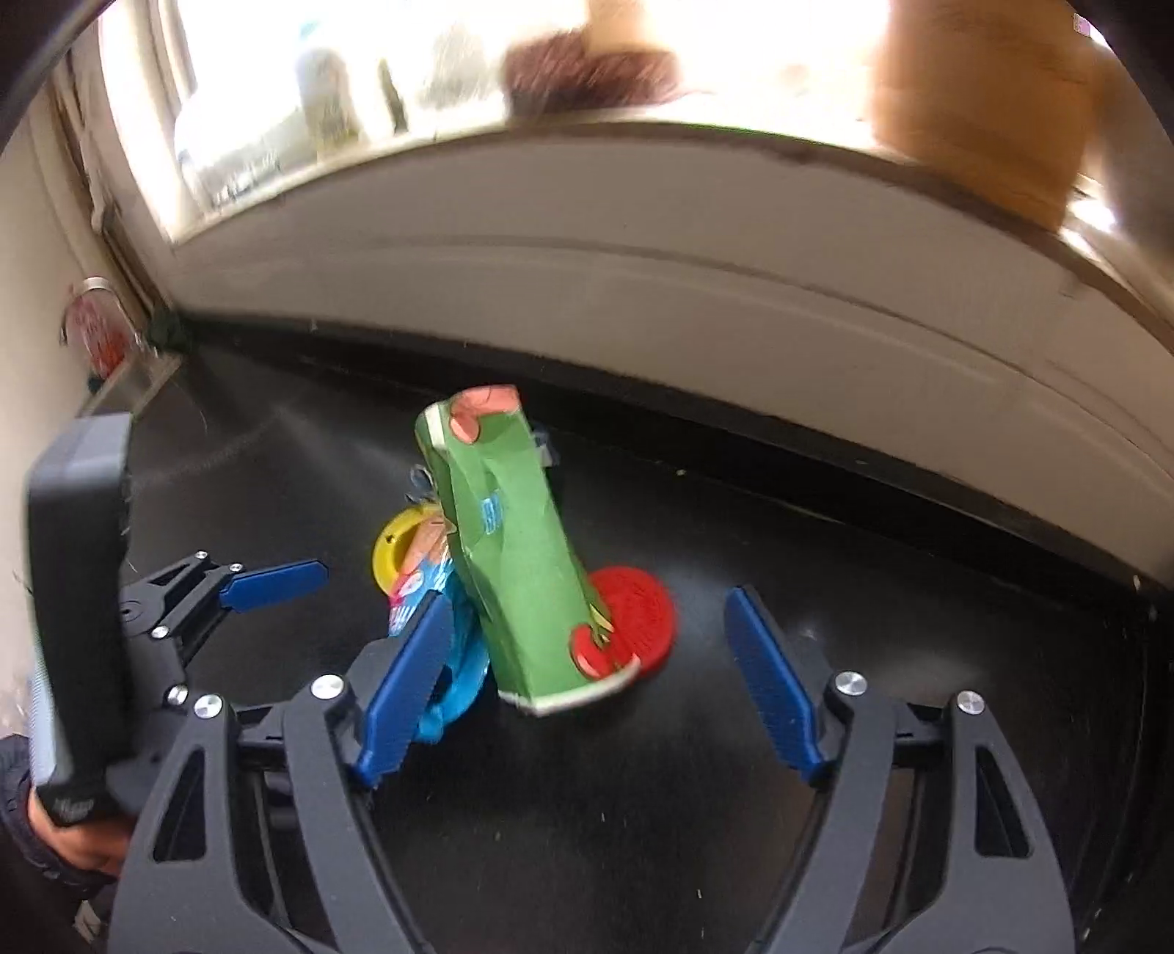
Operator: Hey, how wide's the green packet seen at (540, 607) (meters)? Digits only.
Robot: 0.040
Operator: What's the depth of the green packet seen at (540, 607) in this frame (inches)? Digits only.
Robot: 5.6
